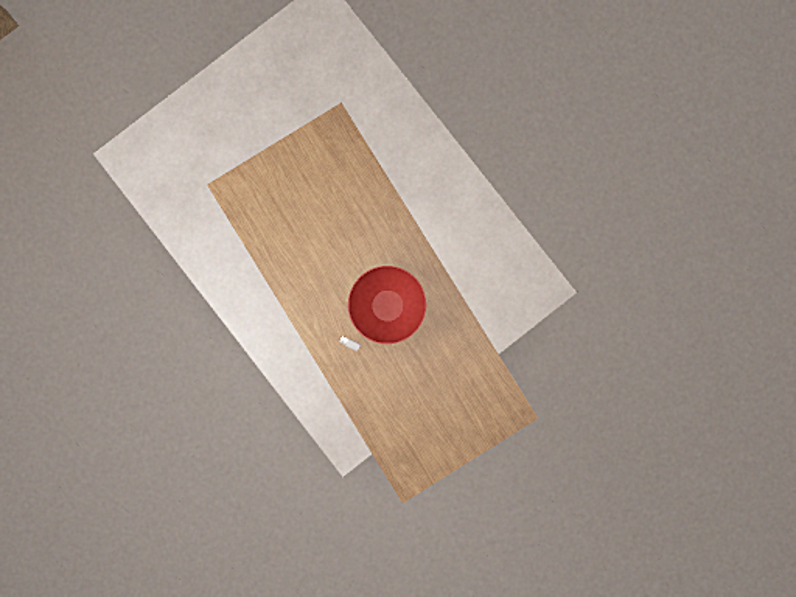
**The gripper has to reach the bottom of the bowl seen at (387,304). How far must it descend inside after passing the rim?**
~6.3 cm

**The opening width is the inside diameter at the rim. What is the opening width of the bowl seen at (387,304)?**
~12.4 cm

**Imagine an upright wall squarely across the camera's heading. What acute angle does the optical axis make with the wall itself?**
~2 degrees

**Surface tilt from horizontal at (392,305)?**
~1 degree

